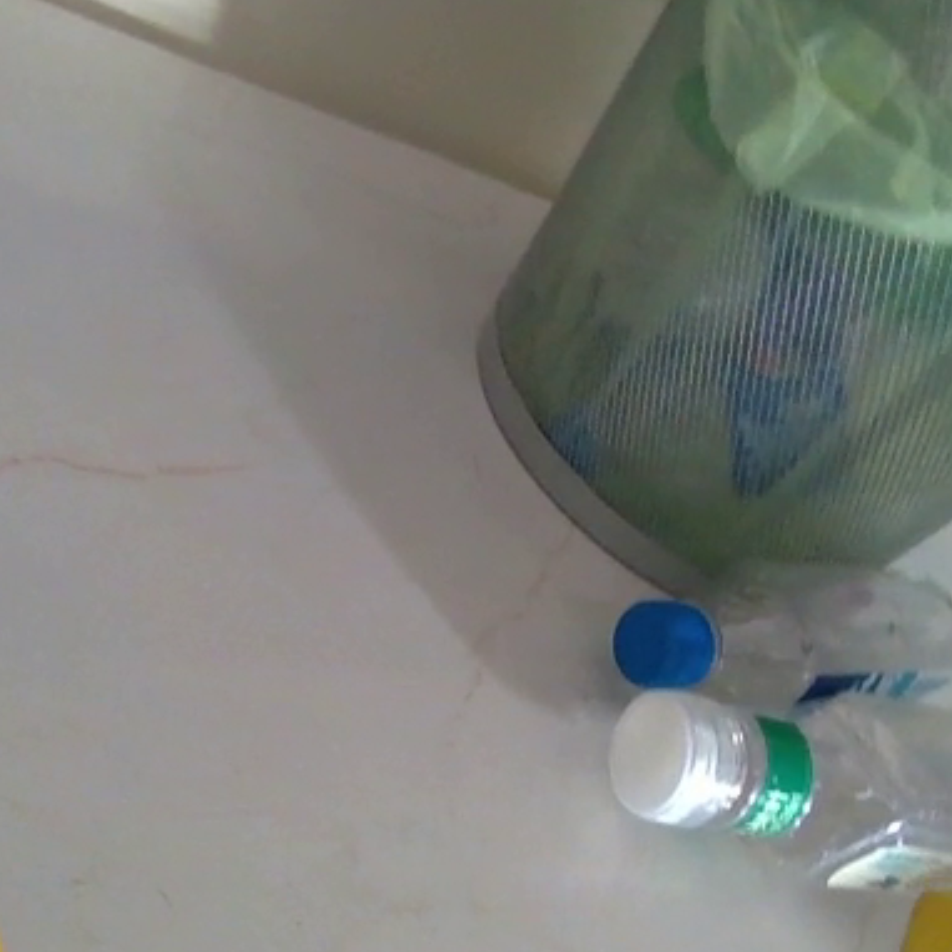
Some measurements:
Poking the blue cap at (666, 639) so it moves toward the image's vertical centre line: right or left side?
Right.

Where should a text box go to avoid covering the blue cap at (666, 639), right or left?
Left.

